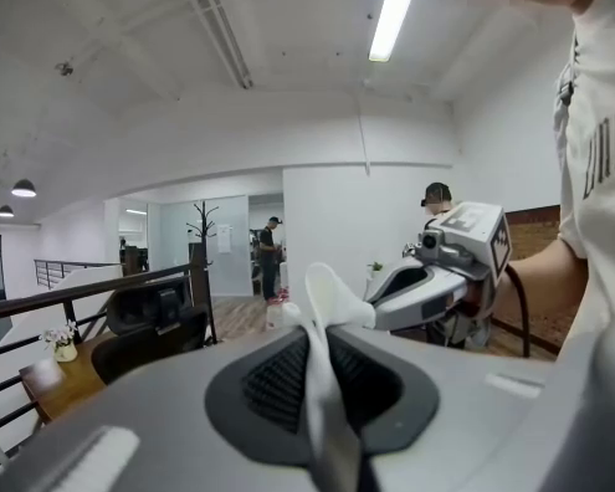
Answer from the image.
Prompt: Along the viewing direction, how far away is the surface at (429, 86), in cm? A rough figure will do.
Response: around 173 cm

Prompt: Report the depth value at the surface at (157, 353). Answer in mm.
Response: around 480 mm

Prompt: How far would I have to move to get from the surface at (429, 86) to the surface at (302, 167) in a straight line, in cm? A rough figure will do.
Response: around 210 cm

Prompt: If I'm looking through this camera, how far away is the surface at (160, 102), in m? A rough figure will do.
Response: around 2.09 m

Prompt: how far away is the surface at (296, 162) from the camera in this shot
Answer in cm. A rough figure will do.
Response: around 213 cm

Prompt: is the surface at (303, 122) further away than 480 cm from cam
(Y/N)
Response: N

